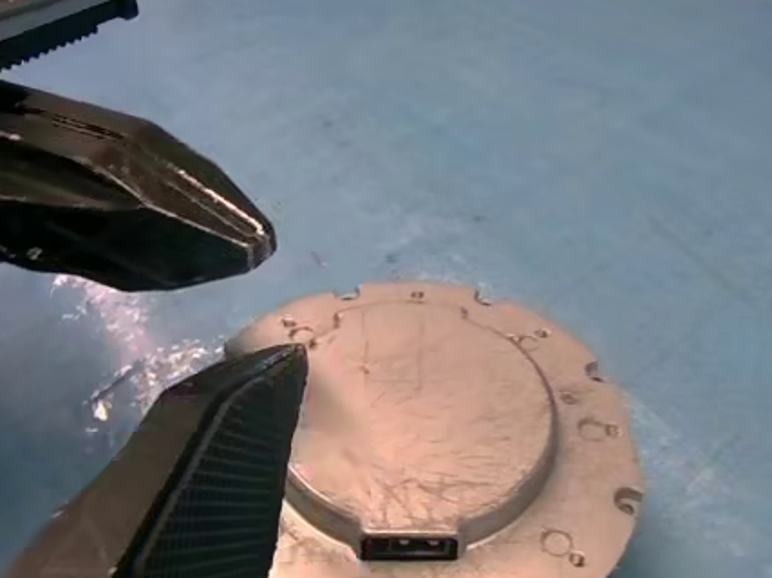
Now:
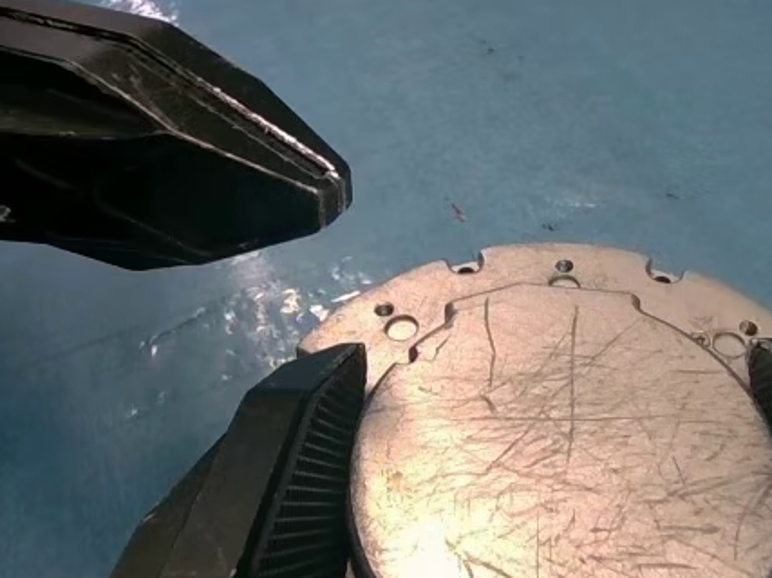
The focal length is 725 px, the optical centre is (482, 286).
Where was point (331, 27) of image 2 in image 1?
[193, 122]
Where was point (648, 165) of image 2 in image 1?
[459, 198]
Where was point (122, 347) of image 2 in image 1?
[71, 406]
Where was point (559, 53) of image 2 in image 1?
[383, 118]
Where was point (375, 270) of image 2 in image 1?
[260, 313]
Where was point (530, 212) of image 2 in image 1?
[373, 249]
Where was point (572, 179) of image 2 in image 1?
[402, 218]
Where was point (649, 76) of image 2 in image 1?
[455, 127]
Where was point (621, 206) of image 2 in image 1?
[441, 233]
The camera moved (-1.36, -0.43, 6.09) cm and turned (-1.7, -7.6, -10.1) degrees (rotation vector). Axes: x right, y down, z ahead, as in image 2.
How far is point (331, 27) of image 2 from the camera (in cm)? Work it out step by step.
Same point in image 1: (193, 122)
Lens distortion: small
Without the rotation = (193, 122) rotated by (1.7, 7.6, 10.1) degrees = (331, 68)
Parallax in y = 68 − 27 = 41 px
Pixels from centre = 68 − 286 = -218 px
Depth = (focal length × move down − pixels from centre × move ahead) / parallax = (725 × (-0.43) − (-218) × 6.09) / 41 = (-311.75 − (-1327.62)) / 41 = 1015.87 / 41 = 24.8 cm
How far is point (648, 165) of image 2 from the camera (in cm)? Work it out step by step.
Same point in image 1: (459, 198)
Lens distortion: small
Without the rotation = (459, 198) rotated by (1.7, 7.6, 10.1) degrees = (573, 181)
Parallax in x = 573 − 648 = -75 px
Pixels from centre = 573 − 482 = 91 px
Depth = (focal length × move right − pixels from centre × move ahead) / parallax = (725 × (-1.36) − 91 × 6.09) / (-75) = (-986 − 554.19) / (-75) = -1540.19 / (-75) = 20.5 cm
